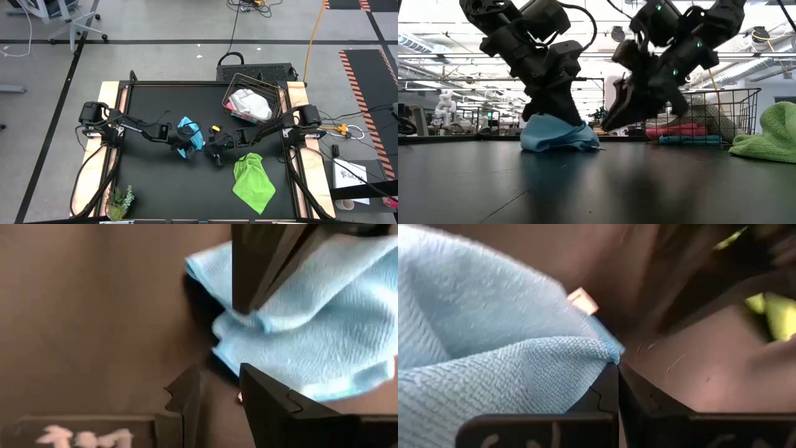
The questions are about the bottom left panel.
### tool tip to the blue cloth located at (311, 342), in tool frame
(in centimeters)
7.2 cm to the right, 0.0 cm up, 4.1 cm forward

